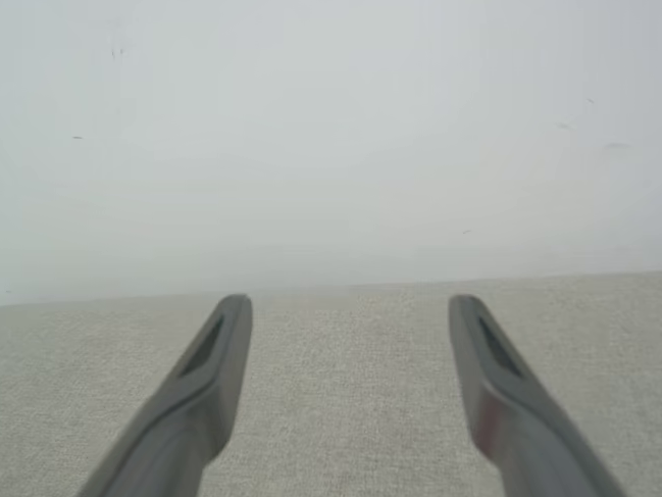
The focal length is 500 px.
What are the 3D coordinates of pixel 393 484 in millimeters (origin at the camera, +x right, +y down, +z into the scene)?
(34, 130, 267)

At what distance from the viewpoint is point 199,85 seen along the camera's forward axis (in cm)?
60.5

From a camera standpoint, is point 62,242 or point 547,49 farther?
point 62,242

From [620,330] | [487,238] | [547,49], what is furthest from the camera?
[487,238]

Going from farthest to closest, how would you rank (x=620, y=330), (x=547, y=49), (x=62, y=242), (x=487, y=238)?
(x=62, y=242), (x=487, y=238), (x=547, y=49), (x=620, y=330)

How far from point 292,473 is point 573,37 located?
480mm

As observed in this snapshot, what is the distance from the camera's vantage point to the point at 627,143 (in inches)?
20.62

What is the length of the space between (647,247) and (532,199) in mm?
145

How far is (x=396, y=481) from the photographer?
0.879 feet

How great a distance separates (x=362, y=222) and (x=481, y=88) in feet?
0.681

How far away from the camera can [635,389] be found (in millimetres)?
298

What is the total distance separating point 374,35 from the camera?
21.15 inches

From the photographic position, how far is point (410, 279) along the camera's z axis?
65.2cm

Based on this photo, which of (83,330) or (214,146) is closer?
(83,330)

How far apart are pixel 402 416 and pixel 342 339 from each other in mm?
107

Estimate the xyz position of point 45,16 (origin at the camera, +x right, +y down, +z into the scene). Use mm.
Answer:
(-341, -277, 613)

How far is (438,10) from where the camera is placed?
51.4cm

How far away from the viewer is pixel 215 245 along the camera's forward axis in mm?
697

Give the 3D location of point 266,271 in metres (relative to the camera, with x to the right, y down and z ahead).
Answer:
(-0.089, 0.032, 0.698)

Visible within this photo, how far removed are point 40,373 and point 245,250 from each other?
306mm

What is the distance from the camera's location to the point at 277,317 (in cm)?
45.8

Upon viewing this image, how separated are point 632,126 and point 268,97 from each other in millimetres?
398
